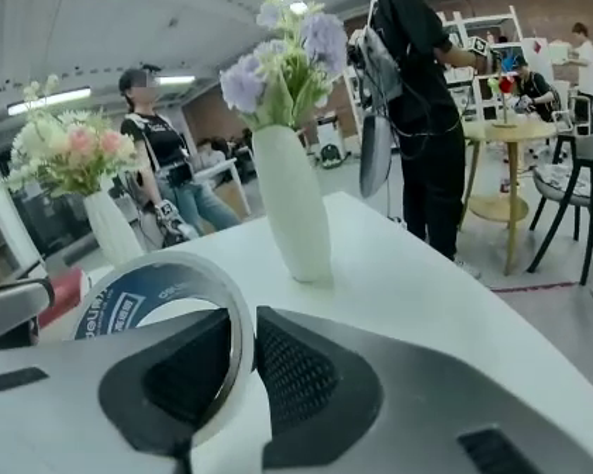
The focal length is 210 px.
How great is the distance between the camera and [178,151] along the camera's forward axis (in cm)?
98.9

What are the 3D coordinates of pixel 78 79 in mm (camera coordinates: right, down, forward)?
(-3013, -2209, 1486)

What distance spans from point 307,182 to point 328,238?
83 mm

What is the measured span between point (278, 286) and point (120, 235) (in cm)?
30.5

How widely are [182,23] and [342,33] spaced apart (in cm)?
340.6

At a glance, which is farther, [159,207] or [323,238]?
[159,207]

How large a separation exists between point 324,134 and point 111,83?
3781 millimetres

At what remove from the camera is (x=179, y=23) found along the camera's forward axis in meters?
1.672

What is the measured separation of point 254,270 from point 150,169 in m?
0.959

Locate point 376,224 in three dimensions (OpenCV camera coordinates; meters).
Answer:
(0.143, -0.020, 0.383)

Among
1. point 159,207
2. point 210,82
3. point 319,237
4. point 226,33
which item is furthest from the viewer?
point 210,82

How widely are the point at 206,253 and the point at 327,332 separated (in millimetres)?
404

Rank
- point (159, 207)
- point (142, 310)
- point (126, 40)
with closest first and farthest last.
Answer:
point (142, 310) → point (159, 207) → point (126, 40)

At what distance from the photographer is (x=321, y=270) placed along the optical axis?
0.294 metres

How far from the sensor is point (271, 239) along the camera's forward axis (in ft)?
1.405

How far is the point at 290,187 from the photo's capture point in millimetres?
235

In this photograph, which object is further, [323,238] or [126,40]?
[126,40]

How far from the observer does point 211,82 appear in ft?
11.518

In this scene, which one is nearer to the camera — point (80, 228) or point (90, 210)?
point (90, 210)

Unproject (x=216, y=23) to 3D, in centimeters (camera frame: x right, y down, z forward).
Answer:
(-100.6, -313.6, 203.6)

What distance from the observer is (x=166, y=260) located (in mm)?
106

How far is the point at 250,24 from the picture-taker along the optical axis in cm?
218.1

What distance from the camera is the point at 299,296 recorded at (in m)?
0.283
